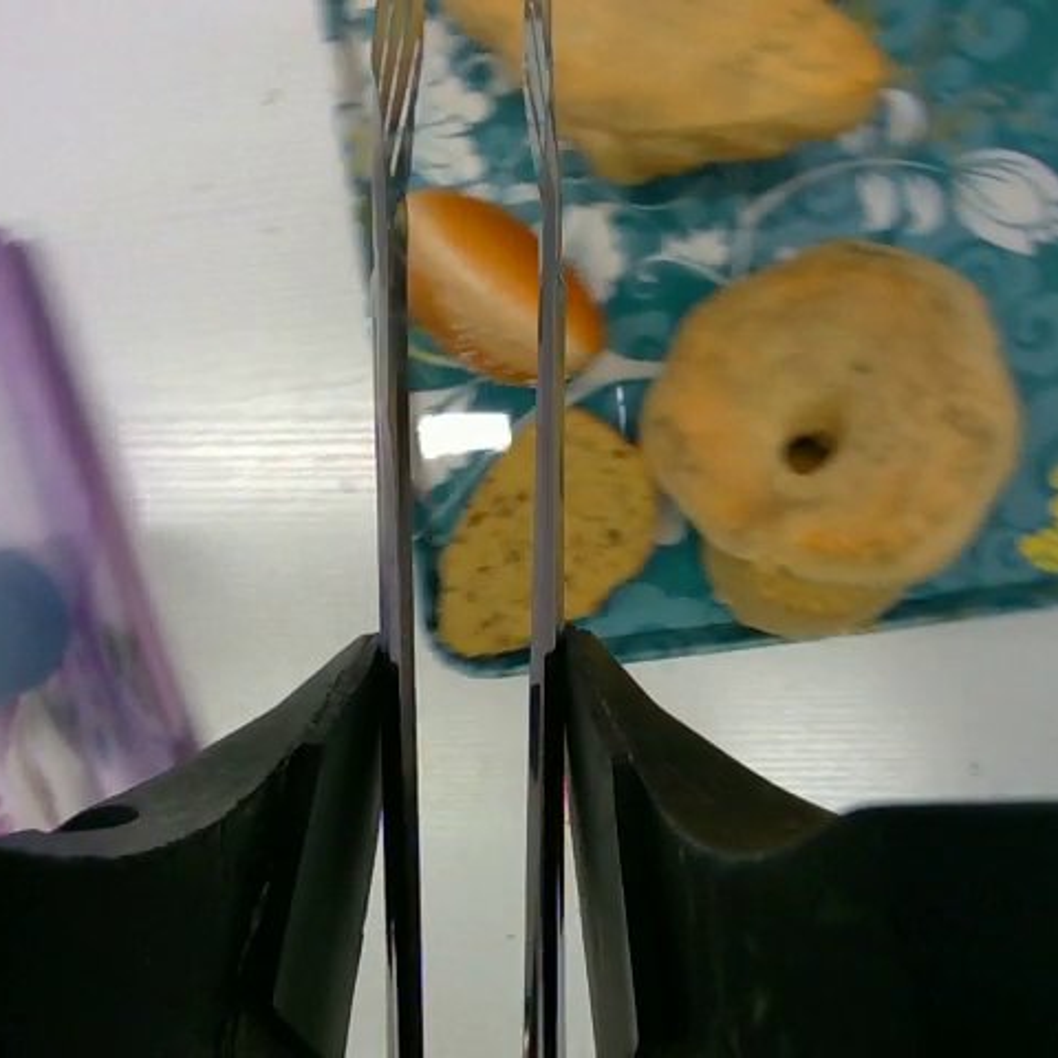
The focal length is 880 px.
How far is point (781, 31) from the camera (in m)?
0.245
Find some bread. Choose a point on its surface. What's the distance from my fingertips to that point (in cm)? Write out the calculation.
Where the fingertips would meet: pixel (476, 648), depth ≈ 14.9 cm
Bread: pixel (675, 87), depth ≈ 25.5 cm
Forward = object depth − fingertip depth = 25.5 − 14.9 = 10.6 cm
Right of the fingertips ≈ 5.5 cm
Down from the fingertips ≈ -15.1 cm
Distance = √(forward² + right² + down²) = √(10.6² + 5.5² + (-15.1)²) = 19.3 cm
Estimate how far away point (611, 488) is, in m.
0.290
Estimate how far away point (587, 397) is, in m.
0.318
